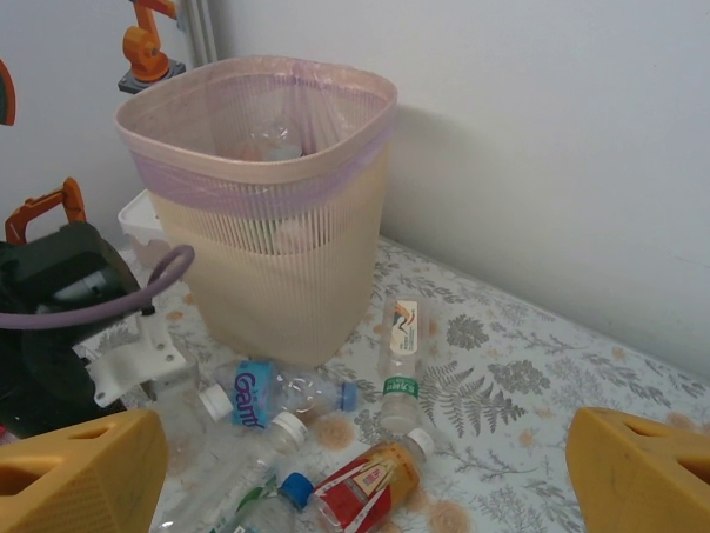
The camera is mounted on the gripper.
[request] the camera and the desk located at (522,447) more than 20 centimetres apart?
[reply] Yes
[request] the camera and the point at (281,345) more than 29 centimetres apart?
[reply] Yes
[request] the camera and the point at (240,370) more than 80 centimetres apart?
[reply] No
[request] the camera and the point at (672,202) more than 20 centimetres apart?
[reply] Yes
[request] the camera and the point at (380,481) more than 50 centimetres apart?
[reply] No
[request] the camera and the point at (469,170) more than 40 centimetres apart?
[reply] Yes
